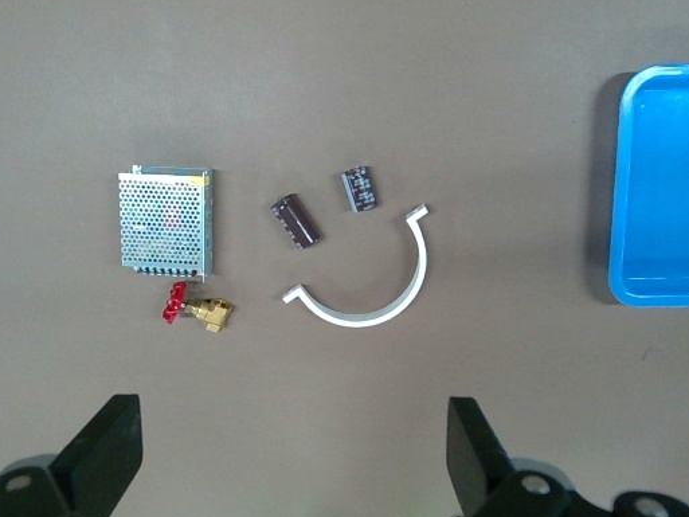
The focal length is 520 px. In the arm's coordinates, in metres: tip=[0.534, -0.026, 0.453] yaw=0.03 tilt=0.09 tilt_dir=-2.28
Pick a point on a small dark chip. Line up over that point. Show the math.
Small dark chip: pixel (288, 208)
Spot straight below the gripper: (341, 221)
Gap right in the image ≈ -0.060 m
Gap up in the image ≈ 0.019 m
Image right, in the arm's axes = (cos(yaw), sin(yaw)) = (cos(0.03), sin(0.03)) = (1.000, 0.030)
Image up, in the arm's axes = (-sin(yaw), cos(yaw)) = (-0.030, 1.000)
Move = gap right × image right + gap up × image up = -0.060 × (1.000, 0.030) + 0.019 × (-0.030, 1.000) = (-0.061, 0.017) m
Target = tip + move = (0.534, -0.026) + (-0.061, 0.017) = (0.473, -0.009) m
Distance to move = √((-0.061)² + 0.017²) = 0.063 m
Lined up before the move (within 0.02 m)? 0.063 ≥ 0.02, so no
